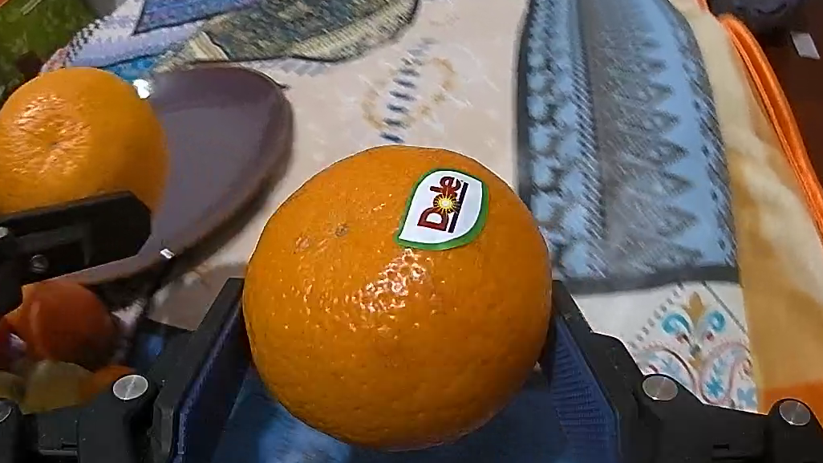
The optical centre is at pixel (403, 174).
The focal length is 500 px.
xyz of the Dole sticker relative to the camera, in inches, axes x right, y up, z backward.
(0.4, -0.3, -3.6)
